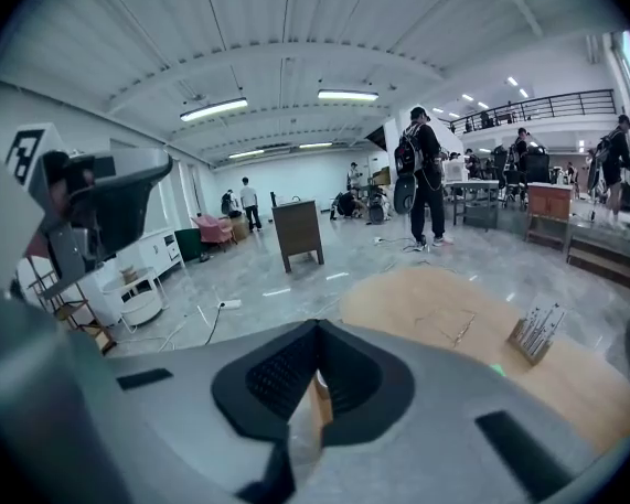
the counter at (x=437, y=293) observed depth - 47 centimetres
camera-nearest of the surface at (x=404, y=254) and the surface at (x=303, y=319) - the surface at (x=303, y=319)
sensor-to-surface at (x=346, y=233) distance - 315 centimetres
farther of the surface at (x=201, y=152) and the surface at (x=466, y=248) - the surface at (x=201, y=152)
